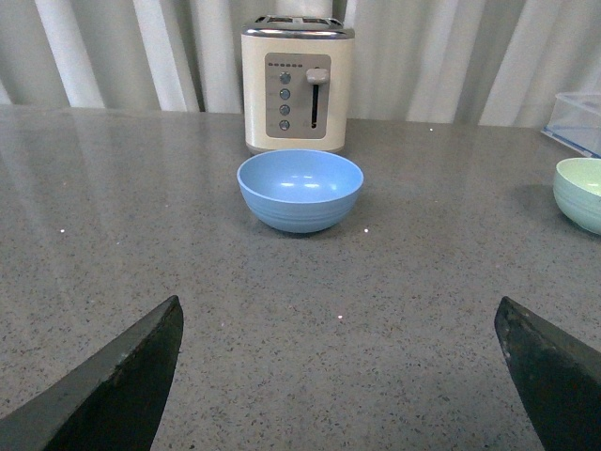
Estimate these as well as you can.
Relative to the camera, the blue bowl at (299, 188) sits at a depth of 46.8 cm.
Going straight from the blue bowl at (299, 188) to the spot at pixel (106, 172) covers 27.9 cm.
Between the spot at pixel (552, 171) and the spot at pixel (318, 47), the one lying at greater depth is the spot at pixel (552, 171).
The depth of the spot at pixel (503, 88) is 73.1 cm.
